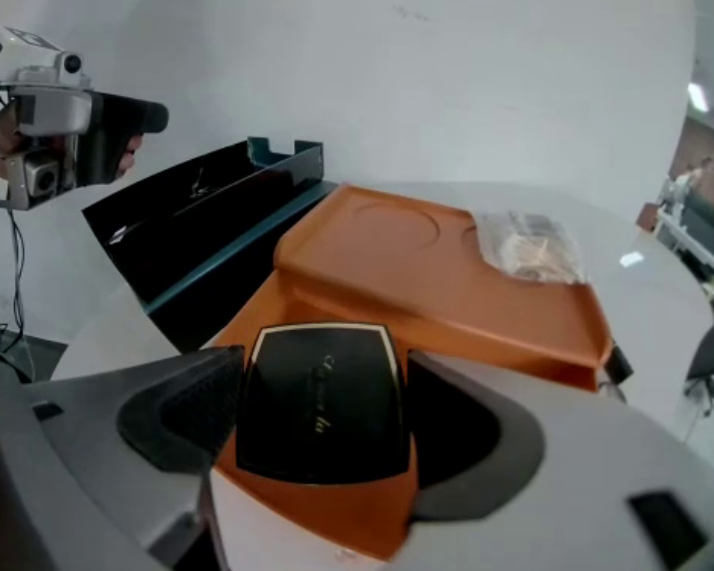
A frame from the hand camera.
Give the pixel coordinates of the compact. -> (319,403)
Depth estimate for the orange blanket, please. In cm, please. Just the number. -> no orange blanket visible
